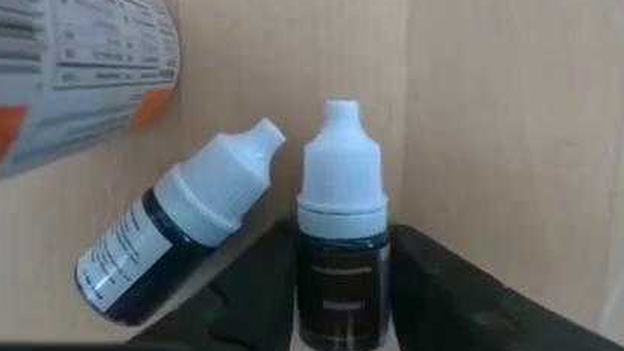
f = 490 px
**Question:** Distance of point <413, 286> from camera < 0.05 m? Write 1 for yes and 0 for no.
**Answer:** 0

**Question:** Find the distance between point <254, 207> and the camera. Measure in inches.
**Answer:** 4.0

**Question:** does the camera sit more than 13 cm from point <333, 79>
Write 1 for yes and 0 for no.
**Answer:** 0

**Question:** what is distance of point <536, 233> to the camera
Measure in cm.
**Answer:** 10.5

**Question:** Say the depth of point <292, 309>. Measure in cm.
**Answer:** 9.5

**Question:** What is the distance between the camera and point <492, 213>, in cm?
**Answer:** 10.4

